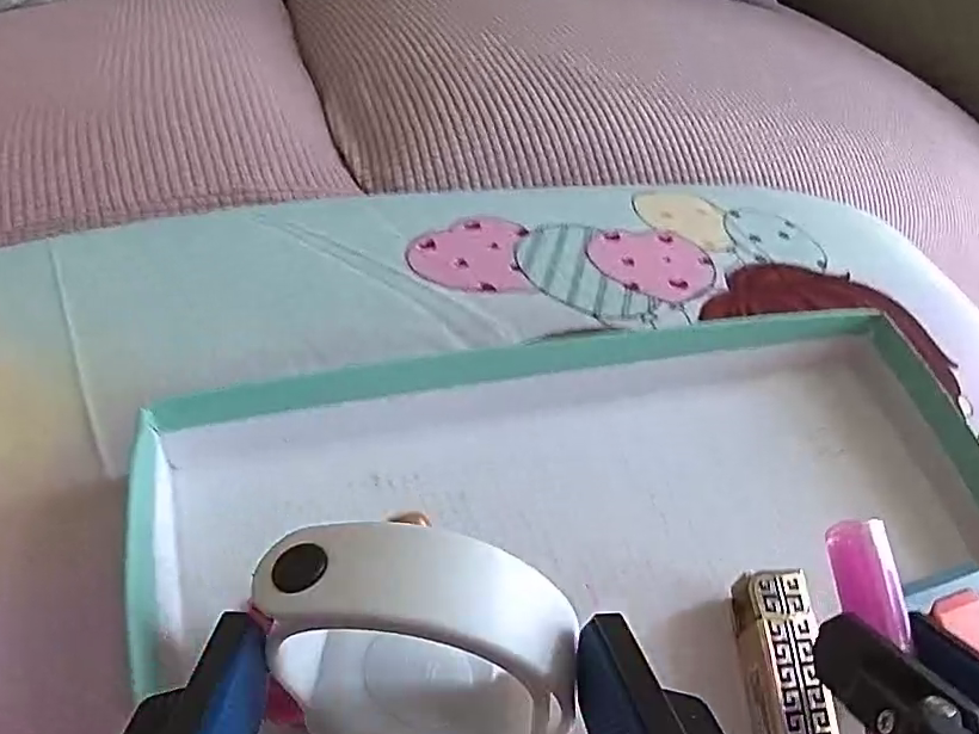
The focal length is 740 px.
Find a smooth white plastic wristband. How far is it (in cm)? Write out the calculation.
Position in the image: (429, 590)
Endpoints: (272, 625), (573, 670)
Size in pixels = sqrt((573 - 272)^2 + (670 - 625)^2) = 304 px
Real size: about 4.8 cm
Distance = focal length * real size / size in pixels = 740 * 4.8 / 304 = 11.7 cm
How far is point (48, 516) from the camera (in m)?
0.216
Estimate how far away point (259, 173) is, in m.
0.393
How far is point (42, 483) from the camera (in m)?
0.223
